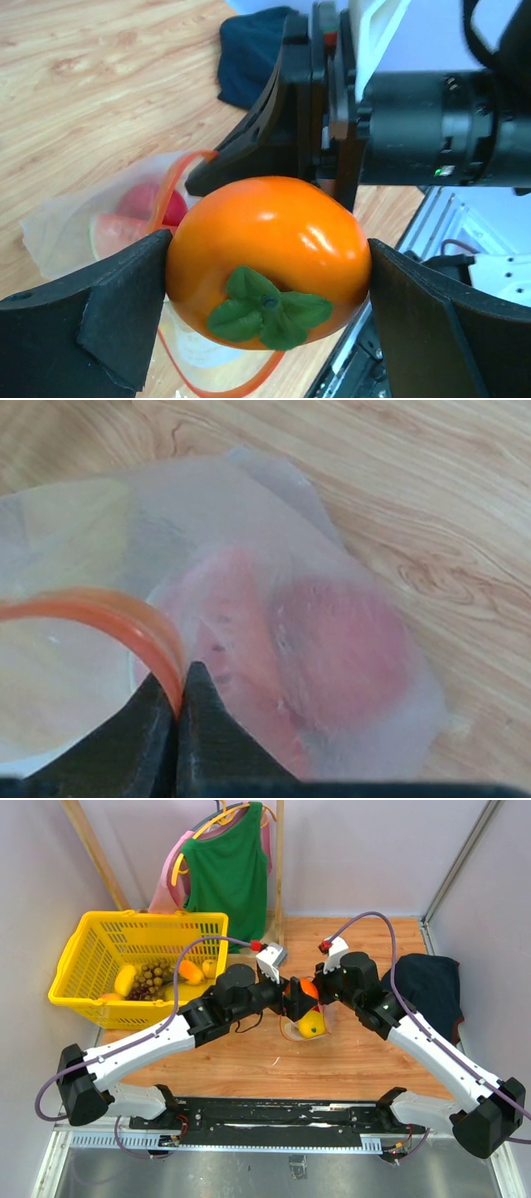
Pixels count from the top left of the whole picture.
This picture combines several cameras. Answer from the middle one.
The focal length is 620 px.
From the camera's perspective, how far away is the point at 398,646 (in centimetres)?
35.9

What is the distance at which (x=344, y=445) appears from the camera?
39.4 cm

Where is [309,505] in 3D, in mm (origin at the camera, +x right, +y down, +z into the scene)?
(26, -57, 384)

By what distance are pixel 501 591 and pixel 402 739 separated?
105 millimetres

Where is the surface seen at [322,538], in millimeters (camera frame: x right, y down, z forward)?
(33, -36, 376)

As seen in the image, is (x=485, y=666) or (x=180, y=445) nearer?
(x=485, y=666)

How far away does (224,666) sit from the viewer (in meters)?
0.341

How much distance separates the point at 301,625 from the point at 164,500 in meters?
0.118

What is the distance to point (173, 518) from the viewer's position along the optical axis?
0.385 m

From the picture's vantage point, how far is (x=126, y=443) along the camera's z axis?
40.0 centimetres

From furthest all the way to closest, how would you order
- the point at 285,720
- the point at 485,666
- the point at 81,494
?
the point at 81,494, the point at 485,666, the point at 285,720

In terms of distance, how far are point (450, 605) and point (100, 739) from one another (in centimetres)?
31.0

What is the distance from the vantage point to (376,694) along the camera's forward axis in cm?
35.1

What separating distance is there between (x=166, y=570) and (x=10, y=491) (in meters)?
0.124

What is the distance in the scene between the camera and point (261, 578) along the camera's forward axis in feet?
1.205

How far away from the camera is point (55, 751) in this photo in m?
0.354

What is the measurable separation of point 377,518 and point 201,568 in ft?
0.367

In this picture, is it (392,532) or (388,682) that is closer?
(388,682)

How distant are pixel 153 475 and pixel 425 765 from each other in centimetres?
23.8

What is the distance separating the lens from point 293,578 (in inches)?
14.55

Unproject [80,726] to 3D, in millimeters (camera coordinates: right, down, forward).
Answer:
(-110, 76, 359)

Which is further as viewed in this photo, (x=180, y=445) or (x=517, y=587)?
(x=180, y=445)

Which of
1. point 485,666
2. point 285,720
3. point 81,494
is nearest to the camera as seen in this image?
point 285,720
